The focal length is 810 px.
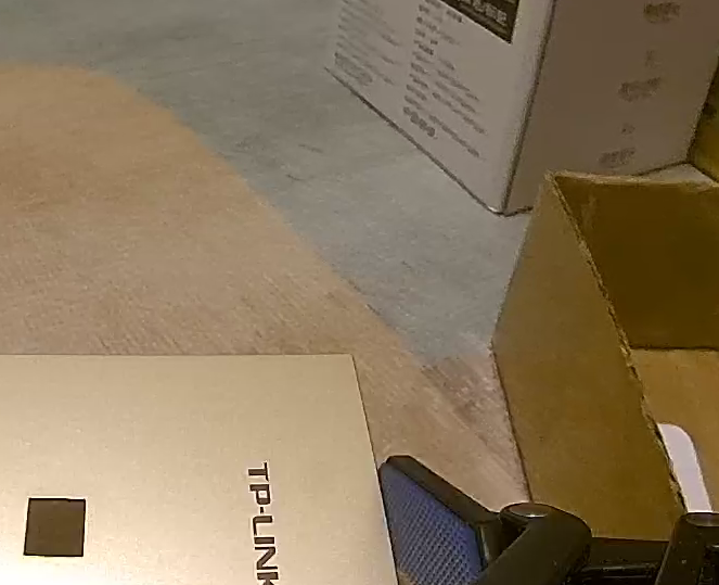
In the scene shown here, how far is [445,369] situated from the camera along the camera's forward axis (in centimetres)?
24.5

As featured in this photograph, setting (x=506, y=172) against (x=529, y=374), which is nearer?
(x=529, y=374)

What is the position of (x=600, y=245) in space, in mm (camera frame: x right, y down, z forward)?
(71, -13, 229)

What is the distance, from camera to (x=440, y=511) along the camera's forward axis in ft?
0.377

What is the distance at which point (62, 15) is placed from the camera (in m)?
0.397

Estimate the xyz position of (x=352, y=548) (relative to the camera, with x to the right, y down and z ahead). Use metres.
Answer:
(0.000, 0.041, 0.128)

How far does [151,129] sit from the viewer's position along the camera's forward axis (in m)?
0.320

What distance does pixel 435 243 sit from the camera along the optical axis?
29.1cm

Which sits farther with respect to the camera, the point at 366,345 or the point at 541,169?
the point at 541,169

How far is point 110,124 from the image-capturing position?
31.9cm

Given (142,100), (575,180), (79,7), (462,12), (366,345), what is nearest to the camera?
(575,180)

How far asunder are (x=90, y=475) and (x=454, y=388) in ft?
0.439

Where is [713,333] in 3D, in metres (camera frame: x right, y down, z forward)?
(0.123, 0.014, 0.260)

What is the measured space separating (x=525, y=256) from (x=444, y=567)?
129 mm

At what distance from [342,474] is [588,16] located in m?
0.202

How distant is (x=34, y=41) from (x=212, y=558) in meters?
0.331

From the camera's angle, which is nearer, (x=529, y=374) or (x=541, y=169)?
(x=529, y=374)

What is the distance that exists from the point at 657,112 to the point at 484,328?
0.144 meters

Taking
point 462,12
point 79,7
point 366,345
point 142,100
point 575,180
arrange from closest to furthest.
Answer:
point 575,180
point 366,345
point 462,12
point 142,100
point 79,7

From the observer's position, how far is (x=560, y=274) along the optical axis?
20.0 centimetres

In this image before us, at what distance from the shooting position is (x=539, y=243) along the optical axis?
0.214 meters

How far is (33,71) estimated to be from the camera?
347 mm
